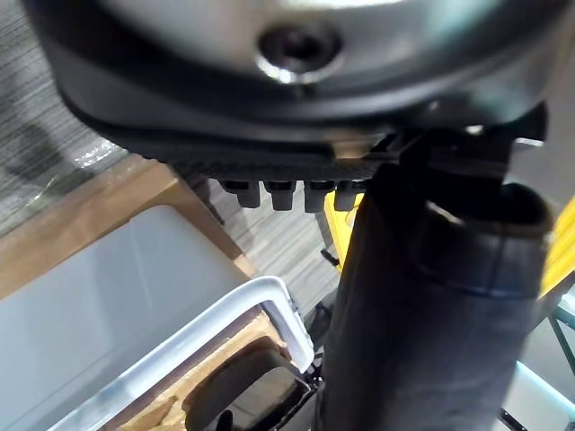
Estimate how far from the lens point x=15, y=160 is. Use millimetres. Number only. 498
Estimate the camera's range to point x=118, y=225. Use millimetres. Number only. 482
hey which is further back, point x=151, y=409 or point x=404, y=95 point x=151, y=409
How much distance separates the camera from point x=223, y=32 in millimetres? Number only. 38
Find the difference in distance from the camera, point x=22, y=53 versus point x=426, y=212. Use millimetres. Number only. 374
